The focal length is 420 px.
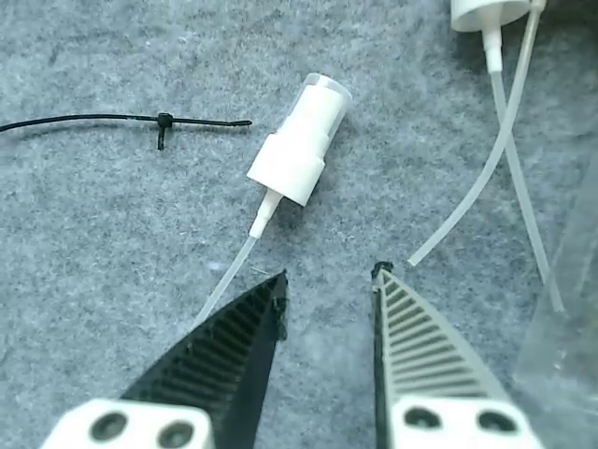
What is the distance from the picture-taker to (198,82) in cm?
16.6

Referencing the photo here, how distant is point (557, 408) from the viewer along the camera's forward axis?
141mm

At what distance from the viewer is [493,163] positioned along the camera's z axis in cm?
14.5

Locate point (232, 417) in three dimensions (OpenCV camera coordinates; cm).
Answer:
(-1.4, 3.9, 8.6)

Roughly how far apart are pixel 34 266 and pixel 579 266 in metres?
0.211

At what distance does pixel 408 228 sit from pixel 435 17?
75mm

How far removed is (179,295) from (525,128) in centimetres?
14.0

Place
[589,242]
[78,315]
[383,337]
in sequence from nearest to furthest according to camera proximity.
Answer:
[383,337]
[589,242]
[78,315]

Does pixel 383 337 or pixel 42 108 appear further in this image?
pixel 42 108

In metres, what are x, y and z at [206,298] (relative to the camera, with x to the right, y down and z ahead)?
(-0.036, 0.029, 0.166)

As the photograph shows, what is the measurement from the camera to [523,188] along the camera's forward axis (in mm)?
143

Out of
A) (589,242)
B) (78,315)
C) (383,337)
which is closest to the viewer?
(383,337)

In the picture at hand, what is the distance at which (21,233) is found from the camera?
183 mm

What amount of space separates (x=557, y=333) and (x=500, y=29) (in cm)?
10.2

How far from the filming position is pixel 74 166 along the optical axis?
178 mm

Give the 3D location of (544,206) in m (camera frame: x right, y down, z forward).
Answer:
(0.082, -0.006, 0.142)

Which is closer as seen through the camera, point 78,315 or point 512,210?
point 512,210

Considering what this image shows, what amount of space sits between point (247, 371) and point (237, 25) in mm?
129

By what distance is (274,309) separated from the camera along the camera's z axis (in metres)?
0.126

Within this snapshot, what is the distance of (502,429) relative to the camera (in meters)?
0.072

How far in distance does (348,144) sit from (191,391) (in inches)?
3.98

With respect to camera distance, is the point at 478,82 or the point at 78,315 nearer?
the point at 478,82

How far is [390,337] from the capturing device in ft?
0.319
